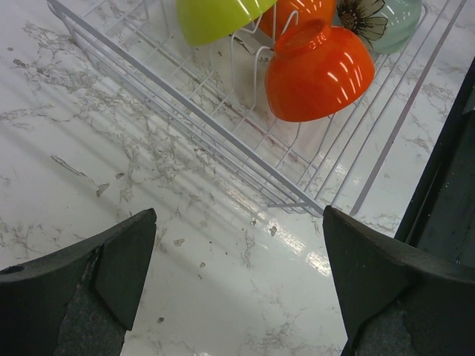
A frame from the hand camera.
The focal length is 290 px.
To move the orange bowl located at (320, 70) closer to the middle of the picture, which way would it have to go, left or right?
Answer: left
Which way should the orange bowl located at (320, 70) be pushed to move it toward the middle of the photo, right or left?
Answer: left
